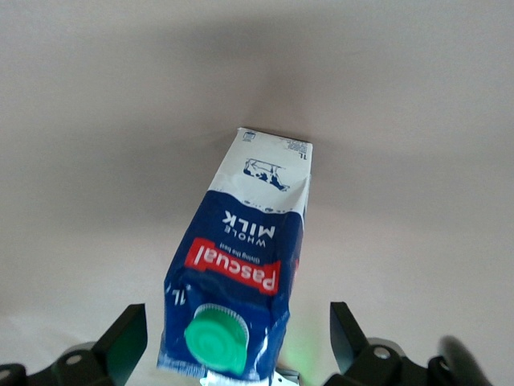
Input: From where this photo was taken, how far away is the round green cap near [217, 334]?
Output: I'd say 0.156m.
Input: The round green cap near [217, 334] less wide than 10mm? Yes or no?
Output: no
